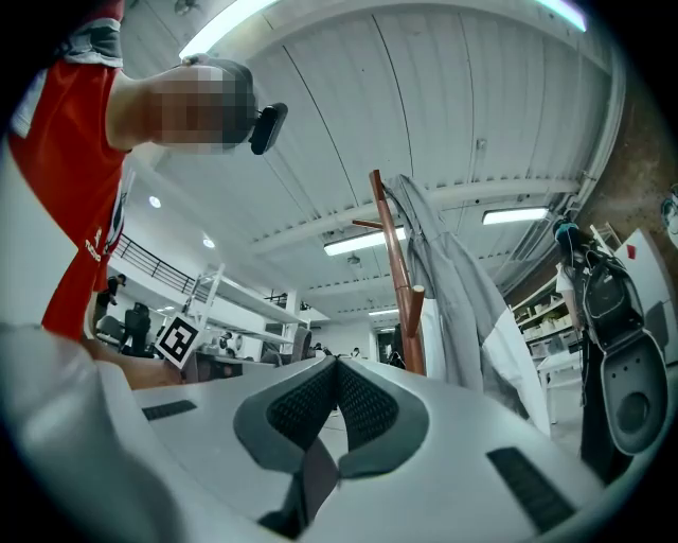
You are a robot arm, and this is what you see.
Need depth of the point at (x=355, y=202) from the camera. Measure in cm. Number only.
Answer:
169.4
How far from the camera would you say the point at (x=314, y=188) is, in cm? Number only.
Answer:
154.7
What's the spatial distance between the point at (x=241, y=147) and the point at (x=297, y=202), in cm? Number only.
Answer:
79.8
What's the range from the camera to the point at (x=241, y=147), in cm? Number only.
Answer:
112.7
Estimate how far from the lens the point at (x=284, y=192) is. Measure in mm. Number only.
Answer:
1578
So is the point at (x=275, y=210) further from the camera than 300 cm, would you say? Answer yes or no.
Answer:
No
